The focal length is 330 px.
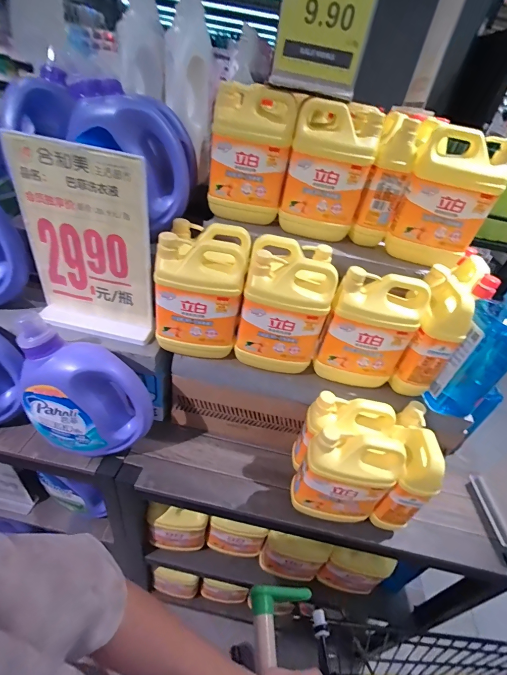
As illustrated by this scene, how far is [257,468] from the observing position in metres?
0.699

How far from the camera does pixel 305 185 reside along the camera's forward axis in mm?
606

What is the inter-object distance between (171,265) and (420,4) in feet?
3.476

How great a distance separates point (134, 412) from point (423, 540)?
2.037 feet

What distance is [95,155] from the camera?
47.3 cm

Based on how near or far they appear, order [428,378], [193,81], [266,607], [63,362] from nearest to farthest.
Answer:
[266,607]
[63,362]
[428,378]
[193,81]

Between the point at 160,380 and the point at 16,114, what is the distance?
549 mm

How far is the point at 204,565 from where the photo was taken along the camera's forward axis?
0.901 meters

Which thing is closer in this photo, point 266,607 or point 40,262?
point 266,607

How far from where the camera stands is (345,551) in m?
0.767

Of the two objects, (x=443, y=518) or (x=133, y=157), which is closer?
(x=133, y=157)

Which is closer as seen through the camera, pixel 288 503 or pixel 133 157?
pixel 133 157

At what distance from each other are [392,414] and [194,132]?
2.416 feet

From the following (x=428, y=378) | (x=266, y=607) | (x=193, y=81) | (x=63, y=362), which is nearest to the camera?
(x=266, y=607)

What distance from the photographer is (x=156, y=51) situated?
0.745m

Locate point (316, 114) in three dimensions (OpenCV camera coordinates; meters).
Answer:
(0.135, -0.476, 0.696)

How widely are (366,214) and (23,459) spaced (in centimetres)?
83.7

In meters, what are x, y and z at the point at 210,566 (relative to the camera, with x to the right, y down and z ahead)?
(-0.118, 0.633, 0.903)

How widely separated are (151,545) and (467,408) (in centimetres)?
82.4

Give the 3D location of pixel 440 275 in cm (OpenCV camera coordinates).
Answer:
(34.0, -11.3, 59.5)

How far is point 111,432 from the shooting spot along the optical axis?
61.2 cm

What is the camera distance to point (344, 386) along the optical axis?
2.114ft

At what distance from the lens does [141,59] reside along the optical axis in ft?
2.453
